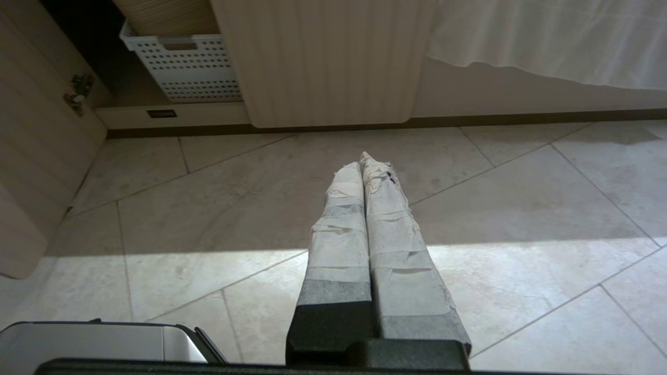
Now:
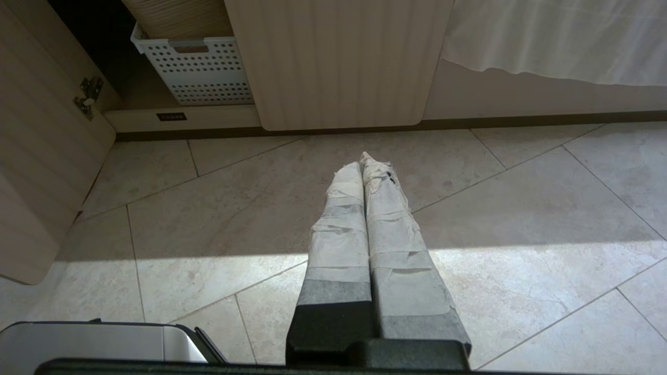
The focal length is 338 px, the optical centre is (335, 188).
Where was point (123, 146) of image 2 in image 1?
[114, 143]
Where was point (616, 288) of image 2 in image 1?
[599, 285]
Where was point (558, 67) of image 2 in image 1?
[544, 65]
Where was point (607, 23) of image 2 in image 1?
[590, 21]
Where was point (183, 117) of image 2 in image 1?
[173, 114]
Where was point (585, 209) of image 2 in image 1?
[571, 207]
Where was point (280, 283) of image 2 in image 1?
[267, 278]
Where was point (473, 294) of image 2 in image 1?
[458, 290]
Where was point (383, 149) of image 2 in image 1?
[373, 147]
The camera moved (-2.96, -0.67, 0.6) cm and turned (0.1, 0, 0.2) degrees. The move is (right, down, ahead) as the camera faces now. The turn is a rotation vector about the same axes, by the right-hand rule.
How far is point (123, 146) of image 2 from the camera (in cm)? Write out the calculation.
Match in image 1: (114, 143)
Lens distortion: small
With the camera's turn undone = (114, 143) rotated by (-0.1, 0, -0.2) degrees = (114, 144)
Disparity in x = 114 - 123 = -9 px, too small to triangulate
Estimated depth ≈ 94.8 cm
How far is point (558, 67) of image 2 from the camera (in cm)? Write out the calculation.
Match in image 1: (544, 65)
Lens distortion: small
With the camera's turn undone = (544, 65) rotated by (-0.1, 0, -0.2) degrees = (543, 65)
Disparity in x = 543 - 558 = -15 px
Pixels from centre = 543 - 335 = 208 px
Depth = (focal length × move right - pixels from centre × move ahead) / disparity = (338 × (-2.96) - 208 × 0.6) / (-15) = (-1000.48 - 124.8) / (-15) = -1125.28 / (-15) = 75.0 cm
